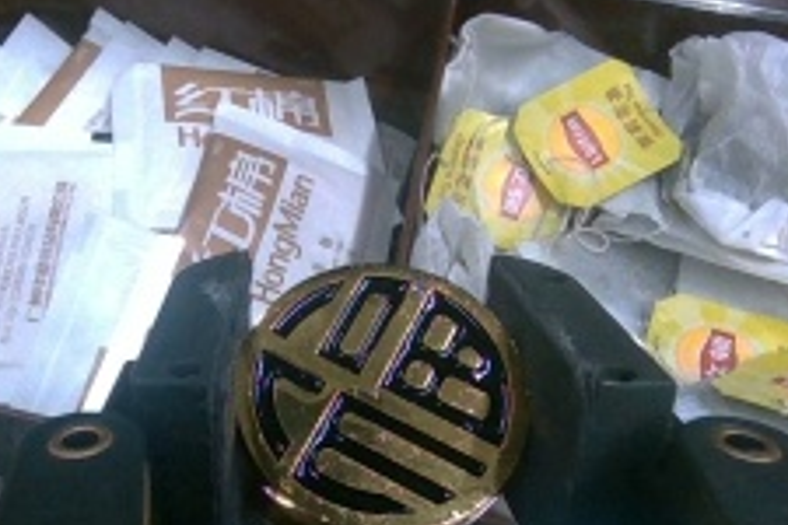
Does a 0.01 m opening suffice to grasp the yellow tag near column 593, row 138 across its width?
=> No.
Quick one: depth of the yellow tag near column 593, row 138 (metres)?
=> Maybe 0.168 m.
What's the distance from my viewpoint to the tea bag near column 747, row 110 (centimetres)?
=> Somewhere near 15.5 cm.
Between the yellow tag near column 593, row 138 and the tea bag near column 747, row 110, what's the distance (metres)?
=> 0.030 m
